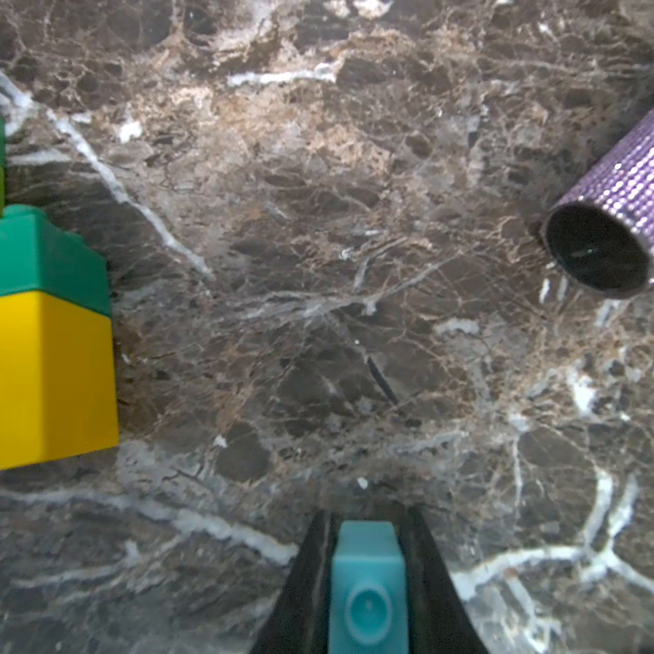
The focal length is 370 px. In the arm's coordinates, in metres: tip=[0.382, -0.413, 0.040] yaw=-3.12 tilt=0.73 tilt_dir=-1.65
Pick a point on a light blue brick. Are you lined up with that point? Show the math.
Light blue brick: pixel (367, 589)
Where the gripper would land if it went straight down: (360, 524)
Offset right in the image ≈ 0.000 m
Offset up in the image ≈ -0.006 m
Image right, in the arm's axes = (cos(yaw), sin(yaw)) = (cos(-3.12), sin(-3.12)) = (-1.000, -0.022)
Image up, in the arm's axes = (-sin(yaw), cos(yaw)) = (0.022, -1.000)
Move = offset right · image right + offset up · image up = 0.000 · (-1.000, -0.022) + (-0.006) · (0.022, -1.000) = (0.000, 0.006) m
Goal = tip + move = (0.382, -0.413) + (0.000, 0.006) = (0.382, -0.407) m
Distance to move = √(0.000² + 0.006²) = 0.006 m
Lined up (within 0.02 m)? 0.006 < 0.02, so yes
